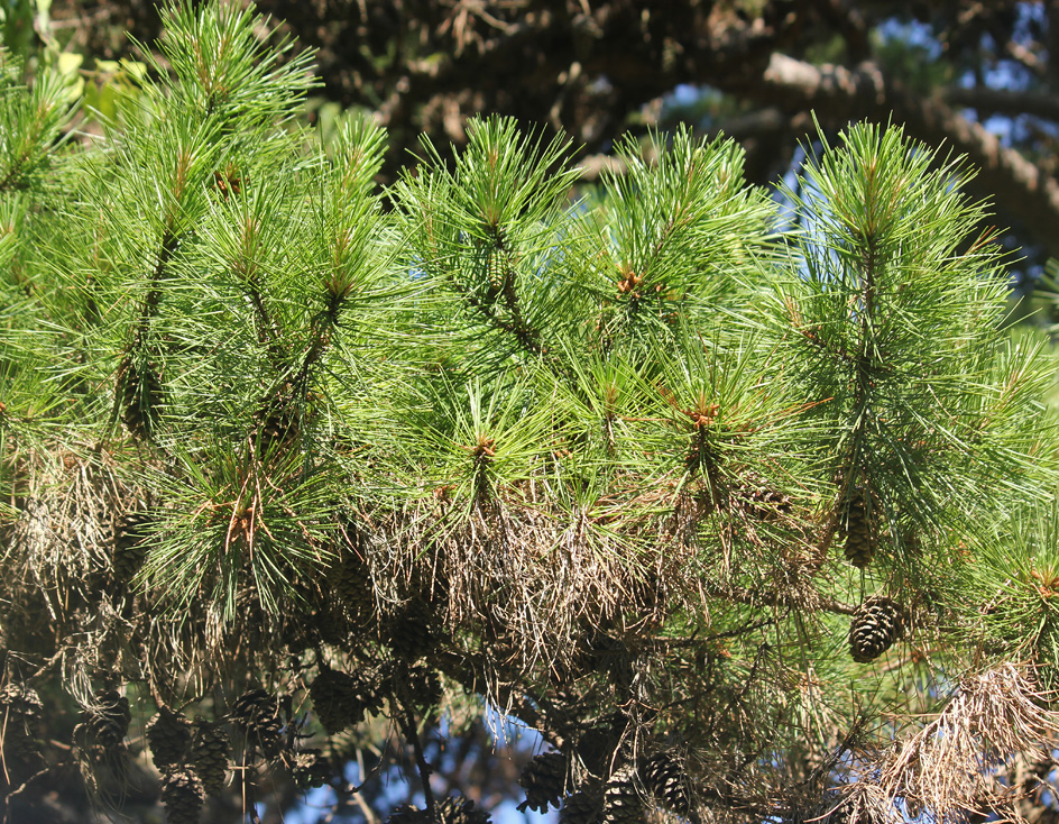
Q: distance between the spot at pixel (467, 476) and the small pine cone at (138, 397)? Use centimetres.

22.1 cm

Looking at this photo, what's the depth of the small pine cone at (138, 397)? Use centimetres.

85.0 cm

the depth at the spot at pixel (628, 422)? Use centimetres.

81.0 cm

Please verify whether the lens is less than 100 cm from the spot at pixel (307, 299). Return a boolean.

true

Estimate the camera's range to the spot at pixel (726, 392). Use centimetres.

77.1 cm

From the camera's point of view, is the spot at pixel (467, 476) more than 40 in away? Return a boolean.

false

